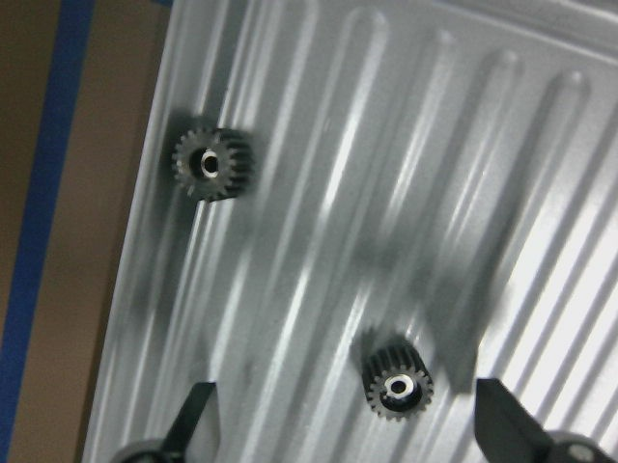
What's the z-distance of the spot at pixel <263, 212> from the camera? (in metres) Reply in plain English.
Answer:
The depth of the spot at pixel <263, 212> is 0.140 metres.
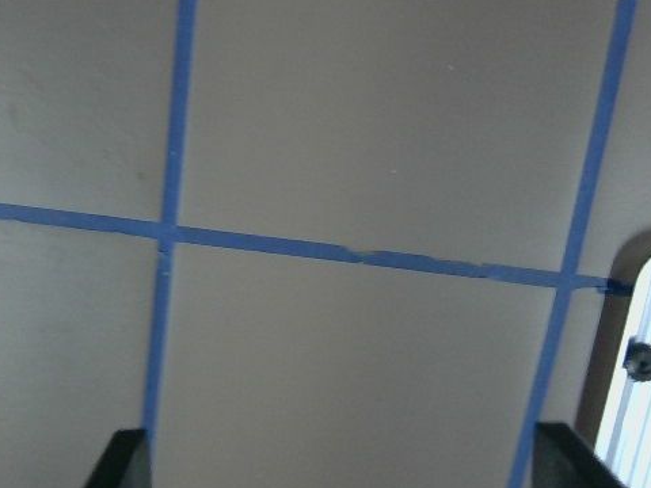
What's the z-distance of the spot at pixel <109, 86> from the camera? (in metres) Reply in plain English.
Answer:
The depth of the spot at pixel <109, 86> is 0.346 metres.
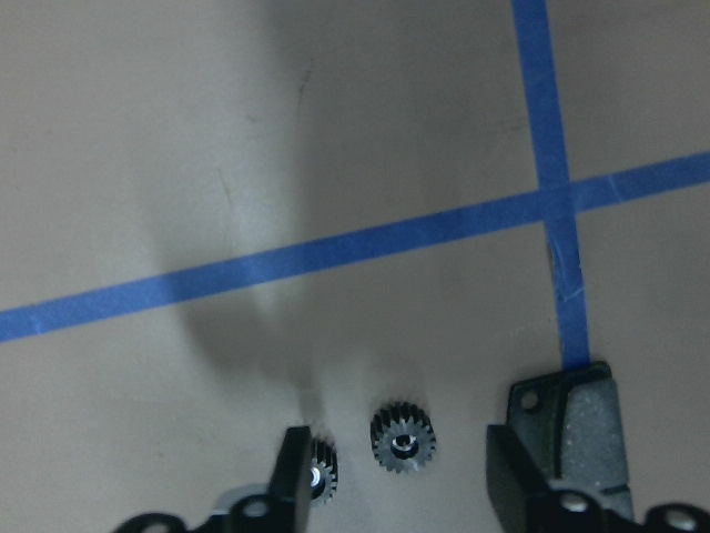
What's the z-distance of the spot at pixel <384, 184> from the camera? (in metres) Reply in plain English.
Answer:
The depth of the spot at pixel <384, 184> is 0.162 metres.
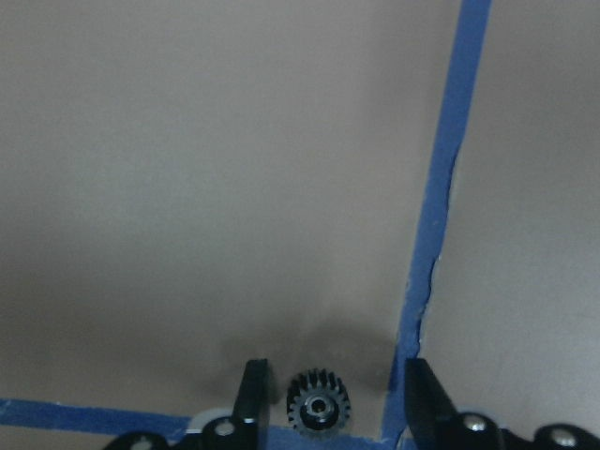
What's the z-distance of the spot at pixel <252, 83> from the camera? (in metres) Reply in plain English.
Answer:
The depth of the spot at pixel <252, 83> is 0.143 metres.
